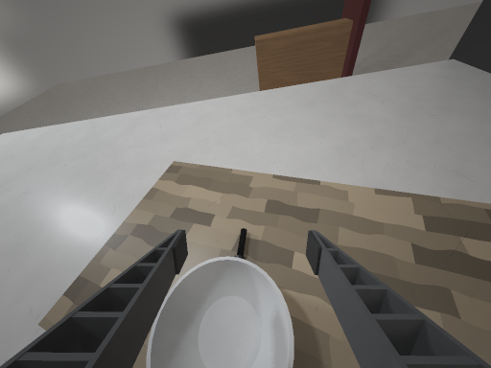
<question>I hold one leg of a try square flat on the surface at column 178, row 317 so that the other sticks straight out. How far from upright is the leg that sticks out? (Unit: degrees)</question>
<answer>59</answer>
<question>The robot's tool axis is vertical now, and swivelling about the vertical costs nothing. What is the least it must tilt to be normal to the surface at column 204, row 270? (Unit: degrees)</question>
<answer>71</answer>
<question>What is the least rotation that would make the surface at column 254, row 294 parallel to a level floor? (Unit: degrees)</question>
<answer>47</answer>
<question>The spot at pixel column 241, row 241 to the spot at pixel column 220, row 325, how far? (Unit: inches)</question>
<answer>3.1</answer>
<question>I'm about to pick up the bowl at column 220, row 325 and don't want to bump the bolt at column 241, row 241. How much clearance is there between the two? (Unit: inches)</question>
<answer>0.6</answer>
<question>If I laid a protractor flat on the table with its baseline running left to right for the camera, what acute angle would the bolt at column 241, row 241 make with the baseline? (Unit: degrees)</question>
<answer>82</answer>
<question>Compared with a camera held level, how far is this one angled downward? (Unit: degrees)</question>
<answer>48</answer>
